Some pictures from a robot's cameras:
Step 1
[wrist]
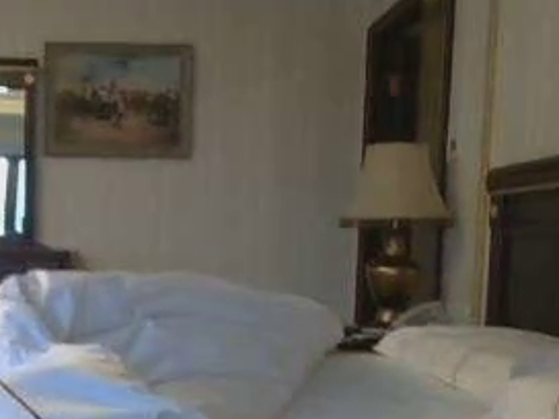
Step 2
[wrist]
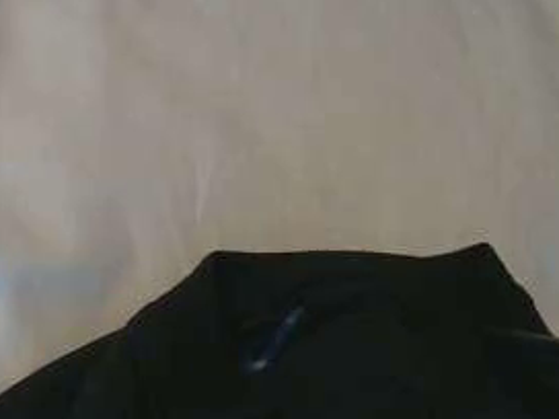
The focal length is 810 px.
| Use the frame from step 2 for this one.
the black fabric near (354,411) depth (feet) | 0.8 |
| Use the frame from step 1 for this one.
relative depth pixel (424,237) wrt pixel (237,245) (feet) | -3.4 |
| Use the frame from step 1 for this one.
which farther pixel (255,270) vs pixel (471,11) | pixel (255,270) |
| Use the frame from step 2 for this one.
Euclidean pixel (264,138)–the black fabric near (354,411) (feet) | 0.4 |
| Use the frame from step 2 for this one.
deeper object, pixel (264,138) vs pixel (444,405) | pixel (264,138) |
